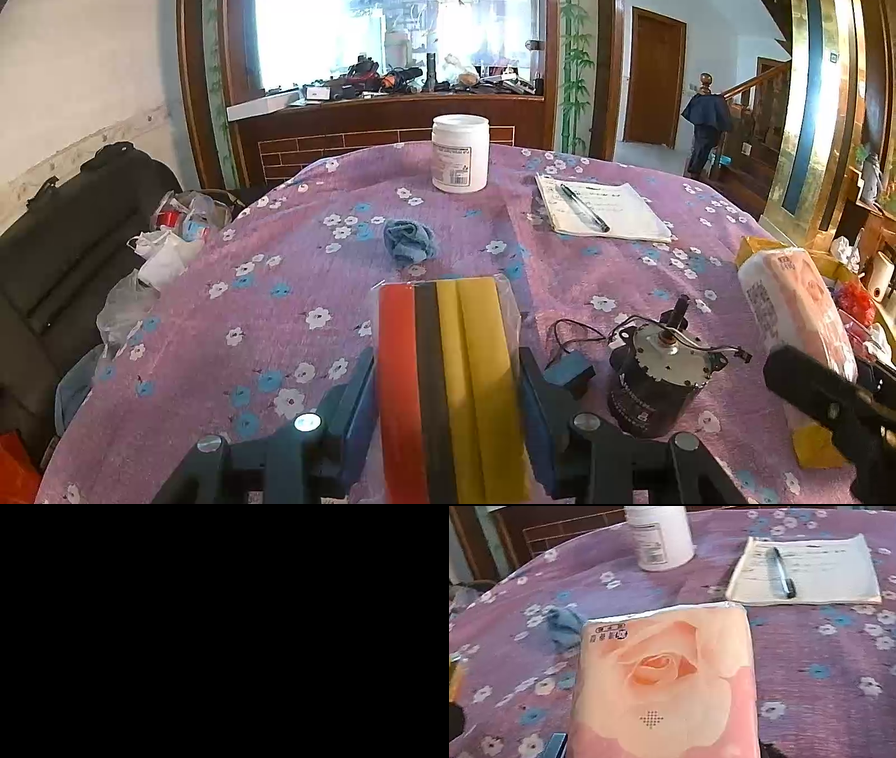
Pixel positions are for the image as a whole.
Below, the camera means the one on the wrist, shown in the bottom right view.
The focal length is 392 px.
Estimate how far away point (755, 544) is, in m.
0.55
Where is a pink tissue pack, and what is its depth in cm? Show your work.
Location: (662, 730)
Opposite edges: (570, 729), (758, 729)
Size in the image = 758 - 570 = 188 px
True size ≈ 5.0 cm
Depth = focal length * true size / size in the image = 392 * 5.0 / 188 = 10.4 cm
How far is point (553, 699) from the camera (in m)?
0.35
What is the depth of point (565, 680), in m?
0.37
